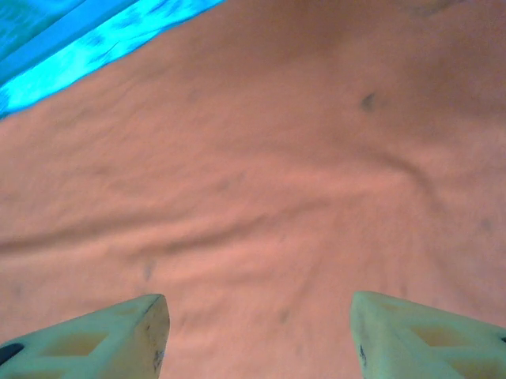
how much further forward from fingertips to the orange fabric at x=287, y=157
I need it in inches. 3.3
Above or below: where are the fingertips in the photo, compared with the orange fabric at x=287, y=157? below
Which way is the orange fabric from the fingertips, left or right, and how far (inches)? right by 0.6
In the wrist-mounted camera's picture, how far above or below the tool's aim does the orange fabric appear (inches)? up by 0.7
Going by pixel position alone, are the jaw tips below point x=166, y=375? no
